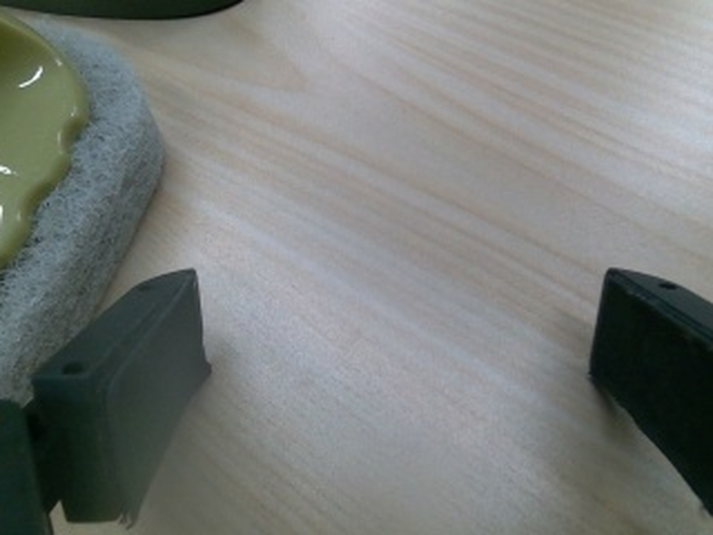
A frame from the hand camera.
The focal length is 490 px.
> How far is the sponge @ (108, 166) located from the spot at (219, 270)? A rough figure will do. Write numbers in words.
Three centimetres.
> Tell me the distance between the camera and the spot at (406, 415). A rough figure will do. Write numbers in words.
Ten centimetres.
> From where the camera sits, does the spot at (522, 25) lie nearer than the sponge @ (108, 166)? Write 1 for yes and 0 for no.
0
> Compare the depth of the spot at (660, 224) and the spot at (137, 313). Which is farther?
The spot at (660, 224).
